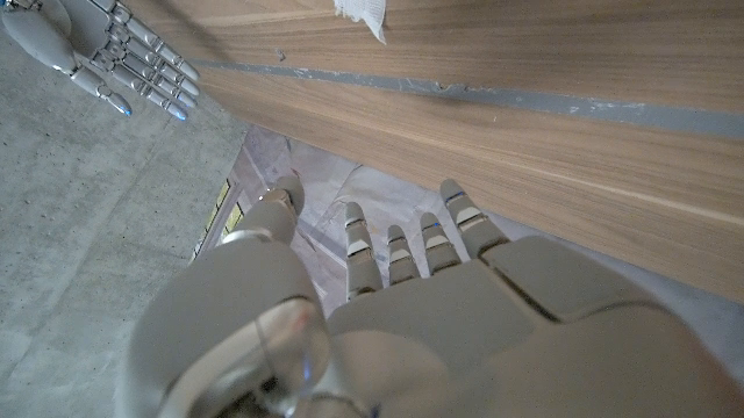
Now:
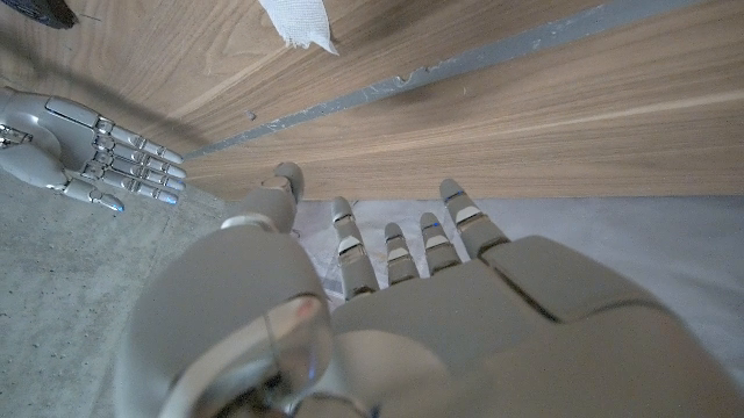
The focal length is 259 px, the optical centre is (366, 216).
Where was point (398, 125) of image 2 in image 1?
[422, 121]
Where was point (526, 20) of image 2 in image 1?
[572, 87]
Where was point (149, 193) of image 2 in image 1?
[159, 102]
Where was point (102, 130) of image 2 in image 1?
[118, 18]
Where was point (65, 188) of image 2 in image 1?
[73, 74]
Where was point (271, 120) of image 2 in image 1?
[299, 67]
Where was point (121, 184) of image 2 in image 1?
[131, 83]
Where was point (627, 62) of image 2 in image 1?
[646, 156]
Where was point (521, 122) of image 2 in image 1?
[535, 164]
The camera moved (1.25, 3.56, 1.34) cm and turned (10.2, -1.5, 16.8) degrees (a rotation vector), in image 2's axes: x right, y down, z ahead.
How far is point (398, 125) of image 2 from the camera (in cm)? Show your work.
Match in image 1: (422, 121)
Lens distortion: small, but non-square pixels can throw off triangulation
Depth by eye ≈ 31.3 cm
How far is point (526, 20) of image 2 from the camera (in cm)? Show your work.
Match in image 1: (572, 87)
Lens distortion: small, but non-square pixels can throw off triangulation
Depth by eye ≈ 17.6 cm
